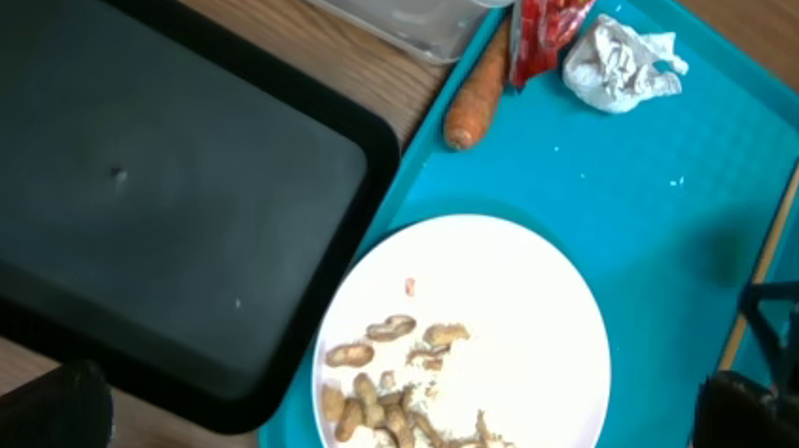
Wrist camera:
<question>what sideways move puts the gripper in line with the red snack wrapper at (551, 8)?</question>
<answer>9.6 centimeters to the right</answer>
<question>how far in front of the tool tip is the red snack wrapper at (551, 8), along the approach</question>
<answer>34.0 centimeters</answer>
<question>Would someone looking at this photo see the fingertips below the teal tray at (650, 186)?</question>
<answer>yes</answer>
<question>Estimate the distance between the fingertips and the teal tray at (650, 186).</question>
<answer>38.3 centimeters</answer>
